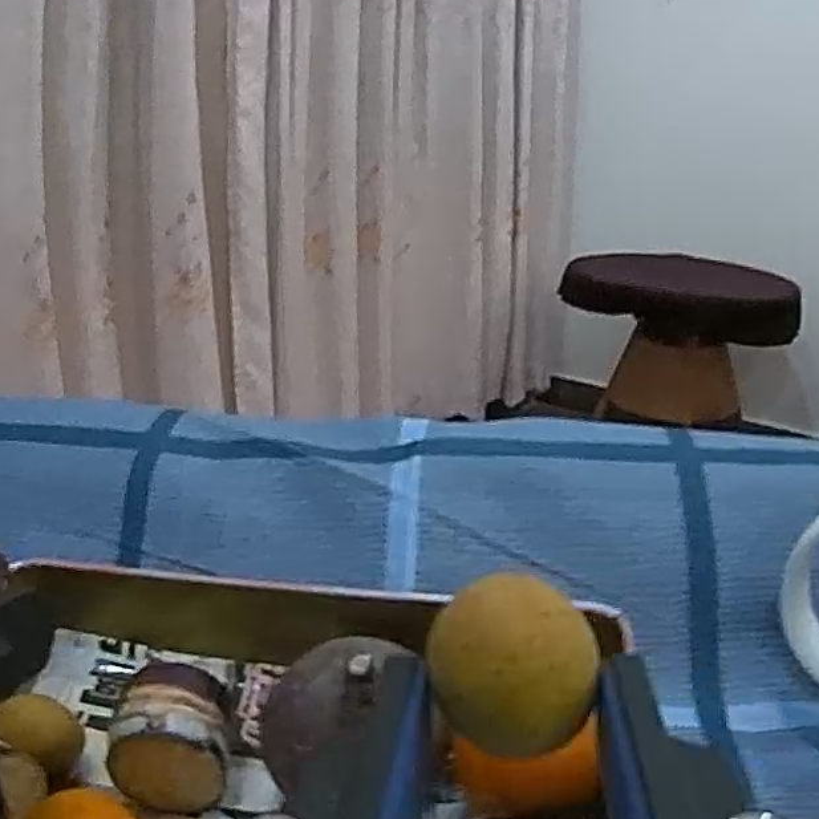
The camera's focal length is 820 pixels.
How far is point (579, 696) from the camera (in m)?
0.115
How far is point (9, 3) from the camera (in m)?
0.897
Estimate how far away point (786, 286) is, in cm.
195.9
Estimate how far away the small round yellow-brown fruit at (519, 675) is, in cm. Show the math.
Real size ≈ 2.8 cm
Edge pixels: (471, 584), (558, 748)
Size in the image = √((558 − 471)² + (748 − 584)²) = 186 px
Depth = focal length × real size / size in the image = 820 × 2.8 / 186 = 12.3 cm
